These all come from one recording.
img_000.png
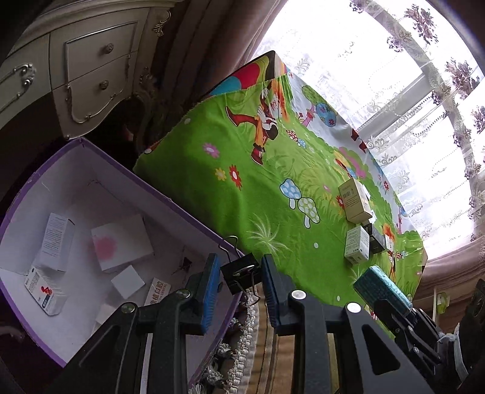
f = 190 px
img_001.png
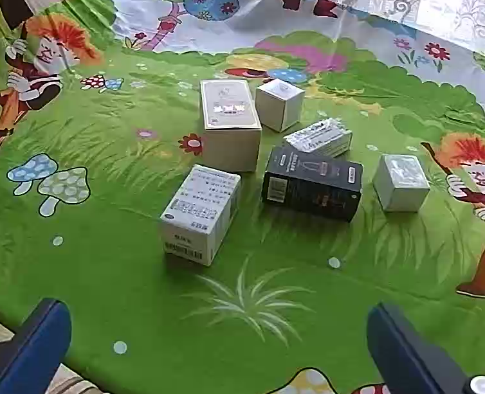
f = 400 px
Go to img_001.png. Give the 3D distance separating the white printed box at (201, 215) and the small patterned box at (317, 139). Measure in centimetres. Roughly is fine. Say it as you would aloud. sixteen centimetres
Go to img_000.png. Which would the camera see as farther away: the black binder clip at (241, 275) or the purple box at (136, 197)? the purple box
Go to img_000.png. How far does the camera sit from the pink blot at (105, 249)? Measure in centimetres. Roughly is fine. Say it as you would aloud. twenty-two centimetres
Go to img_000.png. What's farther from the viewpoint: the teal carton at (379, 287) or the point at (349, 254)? the point at (349, 254)
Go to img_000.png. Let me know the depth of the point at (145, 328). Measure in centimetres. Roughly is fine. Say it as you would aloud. six centimetres
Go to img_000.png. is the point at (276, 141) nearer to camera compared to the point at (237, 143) no
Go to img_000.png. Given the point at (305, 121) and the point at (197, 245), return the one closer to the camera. the point at (197, 245)
